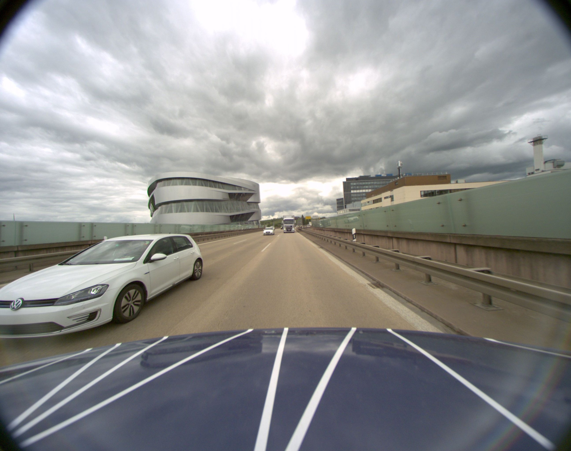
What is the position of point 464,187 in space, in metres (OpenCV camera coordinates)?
(59.53, -13.56, 67.02)

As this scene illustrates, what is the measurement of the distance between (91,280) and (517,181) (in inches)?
4123

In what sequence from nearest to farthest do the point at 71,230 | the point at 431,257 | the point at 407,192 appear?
the point at 431,257, the point at 71,230, the point at 407,192

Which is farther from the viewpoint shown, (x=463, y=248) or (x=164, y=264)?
(x=463, y=248)

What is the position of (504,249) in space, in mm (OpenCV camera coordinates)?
(4010, 400, 3693)

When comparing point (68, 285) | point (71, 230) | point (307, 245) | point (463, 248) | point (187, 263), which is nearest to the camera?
point (68, 285)

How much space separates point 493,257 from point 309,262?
6084 millimetres

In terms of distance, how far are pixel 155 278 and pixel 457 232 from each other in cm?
693

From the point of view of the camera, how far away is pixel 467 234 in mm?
4652

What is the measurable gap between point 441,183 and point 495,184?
17.1 m

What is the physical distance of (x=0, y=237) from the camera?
7.70 m

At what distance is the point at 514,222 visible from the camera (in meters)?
3.62

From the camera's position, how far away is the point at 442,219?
526 cm

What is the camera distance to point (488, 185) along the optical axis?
220 ft

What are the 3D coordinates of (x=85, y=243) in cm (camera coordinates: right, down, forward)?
(-1087, 87, 1084)

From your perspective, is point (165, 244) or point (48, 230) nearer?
point (165, 244)

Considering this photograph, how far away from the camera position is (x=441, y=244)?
5.23 metres

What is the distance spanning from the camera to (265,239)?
25.5 m

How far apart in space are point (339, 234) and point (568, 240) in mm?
13506

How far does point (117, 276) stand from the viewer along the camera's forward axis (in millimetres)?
3535

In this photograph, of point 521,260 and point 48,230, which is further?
point 48,230

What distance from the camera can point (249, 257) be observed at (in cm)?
1083

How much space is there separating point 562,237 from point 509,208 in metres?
0.84
